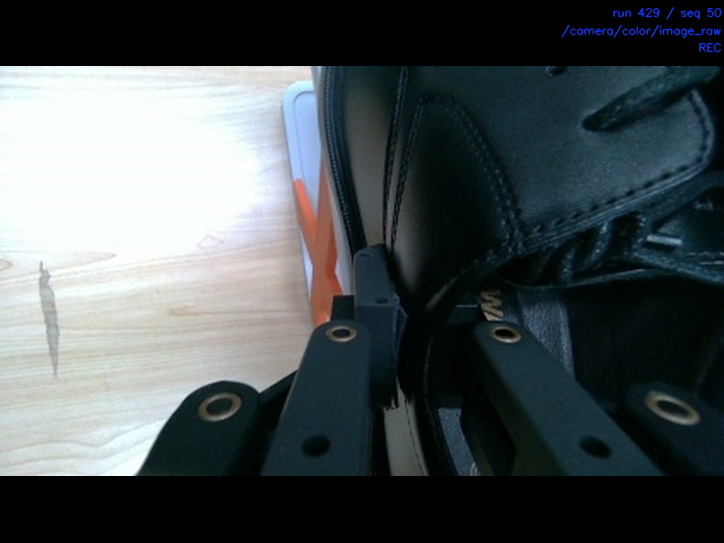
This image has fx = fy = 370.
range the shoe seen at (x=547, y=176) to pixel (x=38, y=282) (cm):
36.9
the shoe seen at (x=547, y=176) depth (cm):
6.7
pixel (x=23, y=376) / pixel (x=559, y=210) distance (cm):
39.6
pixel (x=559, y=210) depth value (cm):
6.5
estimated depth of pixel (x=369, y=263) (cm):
9.9
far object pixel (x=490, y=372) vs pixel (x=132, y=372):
pixel (x=132, y=372)
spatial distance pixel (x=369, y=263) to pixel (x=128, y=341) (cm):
29.8
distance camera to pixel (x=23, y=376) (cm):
29.6
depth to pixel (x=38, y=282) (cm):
29.2
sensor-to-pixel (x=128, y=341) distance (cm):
31.1
